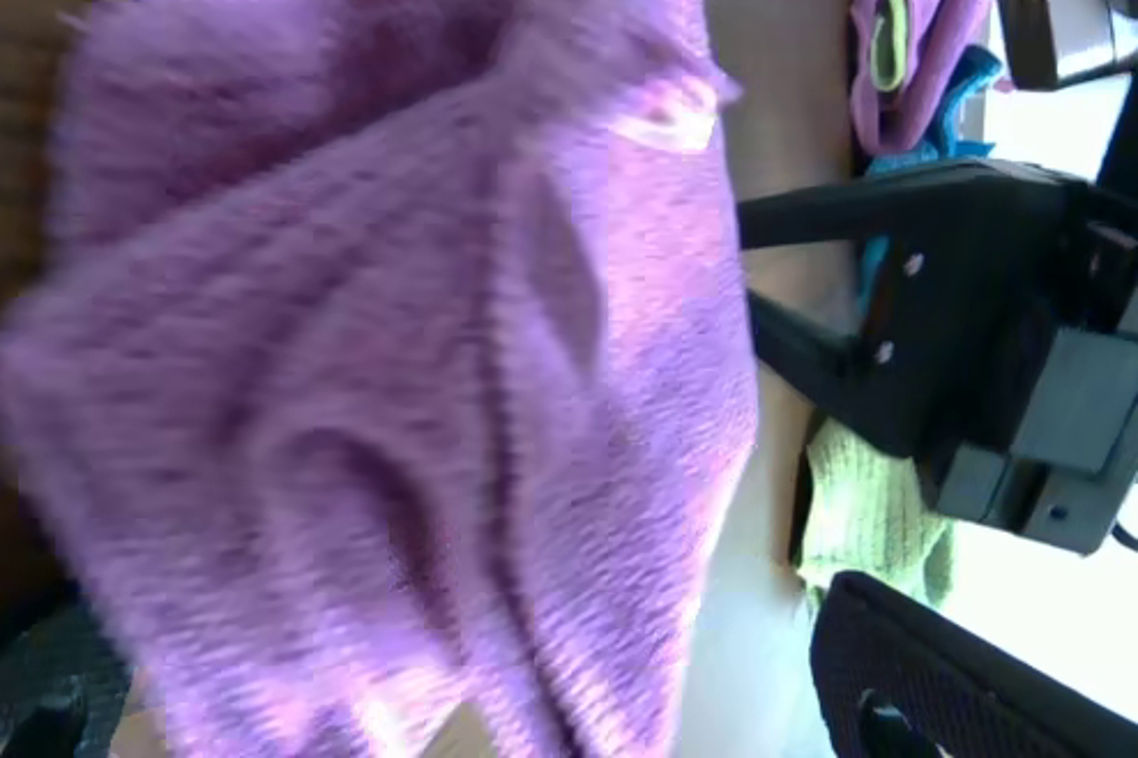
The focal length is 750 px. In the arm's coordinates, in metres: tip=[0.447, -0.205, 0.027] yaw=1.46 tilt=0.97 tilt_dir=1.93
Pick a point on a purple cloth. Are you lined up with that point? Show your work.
Purple cloth: pixel (959, 12)
Going straight down, the gripper lands at: (424, 597)
Offset right in the image ≈ 0.389 m
Offset up in the image ≈ 0.185 m
Image right, in the arm's axes = (cos(yaw), sin(yaw)) = (cos(1.46), sin(1.46)) = (0.111, 0.994)
Image up, in the arm's axes = (-sin(yaw), cos(yaw)) = (-0.994, 0.111)
Move = offset right × image right + offset up × image up = 0.389 × (0.111, 0.994) + 0.185 × (-0.994, 0.111) = (-0.141, 0.407) m
New position = tip + move = (0.447, -0.205) + (-0.141, 0.407) = (0.306, 0.202) m
Distance to move = √((-0.141)² + 0.407²) = 0.431 m
Lined up (within 0.02 m)? 0.431 ≥ 0.02, so no
